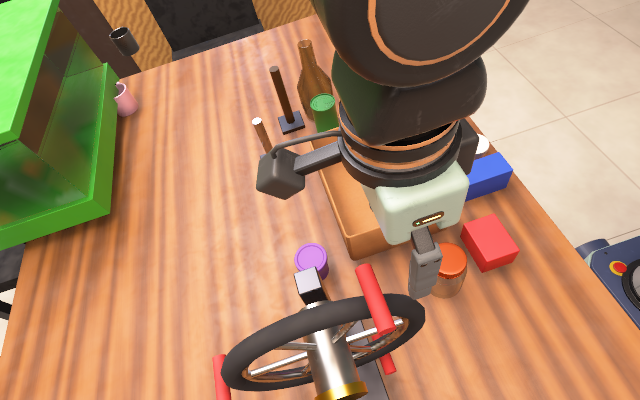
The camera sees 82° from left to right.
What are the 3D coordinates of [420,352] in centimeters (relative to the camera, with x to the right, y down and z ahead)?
(16.4, 25.0, 60.0)

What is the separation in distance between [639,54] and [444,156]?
95.06 inches

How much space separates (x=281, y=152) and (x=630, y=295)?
49.84 inches

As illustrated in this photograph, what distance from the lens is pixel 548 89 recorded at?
1.85 meters

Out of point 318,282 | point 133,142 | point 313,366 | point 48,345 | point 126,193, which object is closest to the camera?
point 313,366

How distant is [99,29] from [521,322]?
246.6 cm

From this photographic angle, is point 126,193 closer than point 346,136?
No

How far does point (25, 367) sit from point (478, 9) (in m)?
0.94

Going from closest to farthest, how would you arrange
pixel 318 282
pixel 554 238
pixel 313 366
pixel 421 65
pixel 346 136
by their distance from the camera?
pixel 421 65 → pixel 346 136 → pixel 313 366 → pixel 318 282 → pixel 554 238

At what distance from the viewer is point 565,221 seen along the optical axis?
1.46 metres

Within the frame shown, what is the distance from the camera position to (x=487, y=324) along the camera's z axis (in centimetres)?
60.6

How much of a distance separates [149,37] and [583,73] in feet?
7.86

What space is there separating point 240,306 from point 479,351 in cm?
42.3

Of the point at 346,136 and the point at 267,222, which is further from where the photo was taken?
the point at 267,222

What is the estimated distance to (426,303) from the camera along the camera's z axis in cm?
64.1

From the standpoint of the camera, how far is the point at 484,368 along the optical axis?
0.57 m

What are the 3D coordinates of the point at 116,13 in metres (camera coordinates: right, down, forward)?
(-1.126, -1.032, 2.028)

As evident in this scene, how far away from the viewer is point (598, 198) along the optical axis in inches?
58.53

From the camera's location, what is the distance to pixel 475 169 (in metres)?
0.71

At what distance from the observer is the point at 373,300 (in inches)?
12.36

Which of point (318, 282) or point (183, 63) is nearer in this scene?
point (318, 282)

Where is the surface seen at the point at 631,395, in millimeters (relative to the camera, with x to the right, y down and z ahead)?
(443, 278, 522)

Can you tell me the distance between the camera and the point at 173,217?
0.85m
